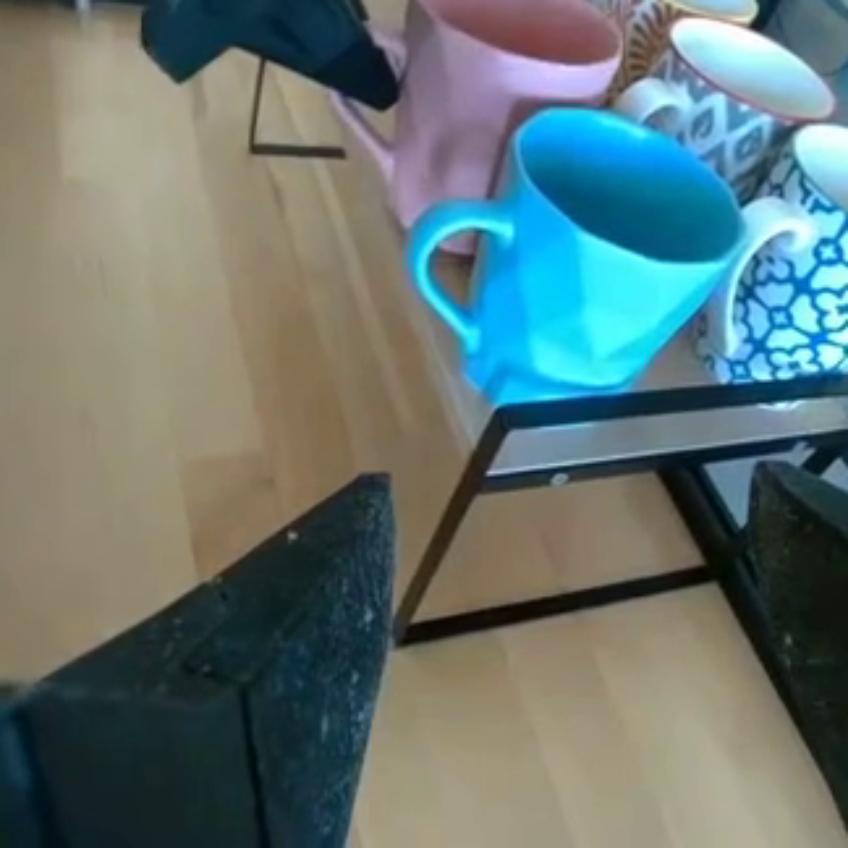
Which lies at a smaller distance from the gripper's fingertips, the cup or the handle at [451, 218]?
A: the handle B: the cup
A
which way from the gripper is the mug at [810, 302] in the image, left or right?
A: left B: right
B
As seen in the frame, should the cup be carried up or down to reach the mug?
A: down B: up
A
